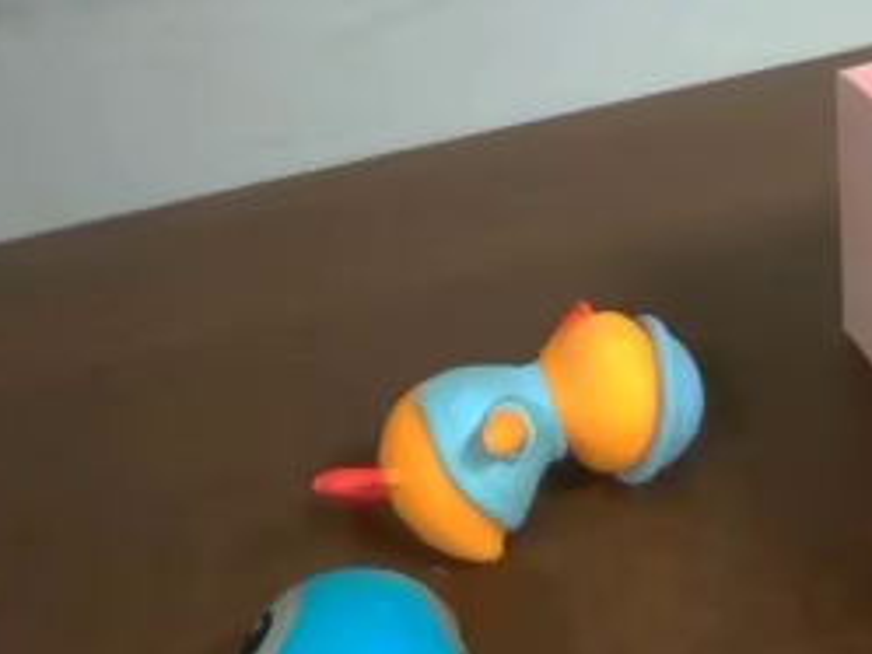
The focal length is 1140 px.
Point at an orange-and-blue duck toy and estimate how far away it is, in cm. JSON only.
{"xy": [597, 407], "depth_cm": 34.6}
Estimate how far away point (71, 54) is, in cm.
57.4
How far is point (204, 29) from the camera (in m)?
0.580
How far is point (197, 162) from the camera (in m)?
0.613
